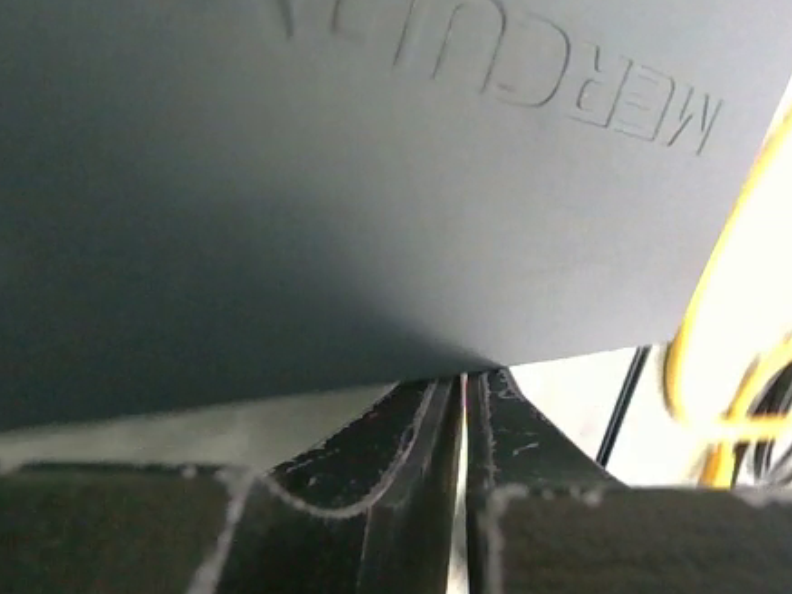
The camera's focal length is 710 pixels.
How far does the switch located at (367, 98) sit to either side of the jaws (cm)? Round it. Left by 1 centimeter.
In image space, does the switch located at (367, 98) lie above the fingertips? Yes.
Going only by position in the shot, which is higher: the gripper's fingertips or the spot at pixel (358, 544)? The gripper's fingertips are higher in the shot.
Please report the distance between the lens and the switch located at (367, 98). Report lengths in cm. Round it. Approximately 8 centimeters.
